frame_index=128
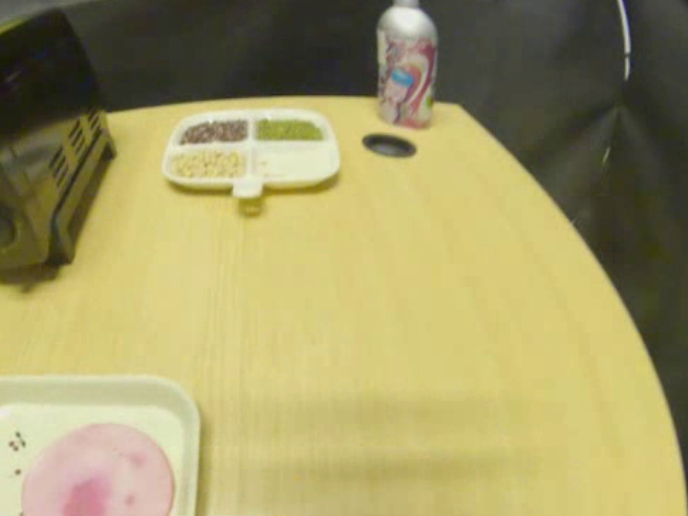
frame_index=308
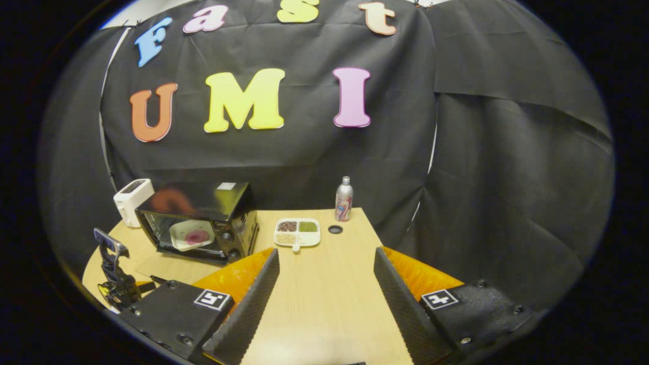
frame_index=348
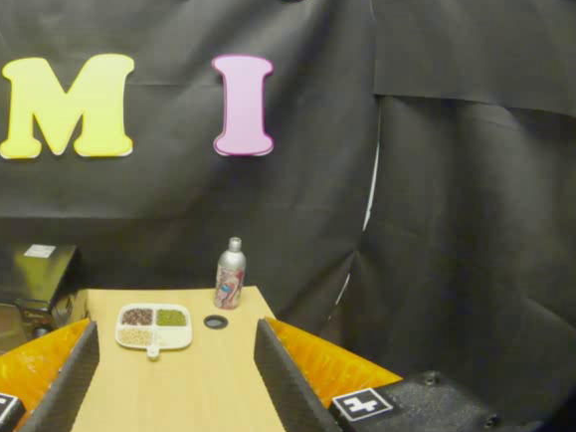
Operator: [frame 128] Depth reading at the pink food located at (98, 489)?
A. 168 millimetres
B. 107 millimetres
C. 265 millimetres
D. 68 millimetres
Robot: A. 168 millimetres
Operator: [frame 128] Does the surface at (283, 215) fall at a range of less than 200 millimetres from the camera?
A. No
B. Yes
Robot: A. No
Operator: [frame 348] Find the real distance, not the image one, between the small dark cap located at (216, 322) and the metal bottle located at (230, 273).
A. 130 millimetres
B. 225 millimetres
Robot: A. 130 millimetres
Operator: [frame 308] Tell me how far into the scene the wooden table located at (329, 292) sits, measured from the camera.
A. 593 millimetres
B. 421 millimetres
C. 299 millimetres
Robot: B. 421 millimetres
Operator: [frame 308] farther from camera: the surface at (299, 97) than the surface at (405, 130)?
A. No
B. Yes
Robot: A. No
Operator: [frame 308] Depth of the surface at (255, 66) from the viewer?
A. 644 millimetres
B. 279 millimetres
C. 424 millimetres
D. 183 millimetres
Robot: A. 644 millimetres
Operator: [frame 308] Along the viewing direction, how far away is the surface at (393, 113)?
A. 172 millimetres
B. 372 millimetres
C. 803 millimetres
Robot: C. 803 millimetres
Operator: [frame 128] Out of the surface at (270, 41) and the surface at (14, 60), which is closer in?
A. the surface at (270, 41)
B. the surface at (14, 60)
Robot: B. the surface at (14, 60)
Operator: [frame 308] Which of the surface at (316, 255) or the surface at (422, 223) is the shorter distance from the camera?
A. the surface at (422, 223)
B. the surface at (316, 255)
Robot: B. the surface at (316, 255)
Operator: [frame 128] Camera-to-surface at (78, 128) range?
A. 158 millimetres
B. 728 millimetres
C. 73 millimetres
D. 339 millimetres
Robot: D. 339 millimetres
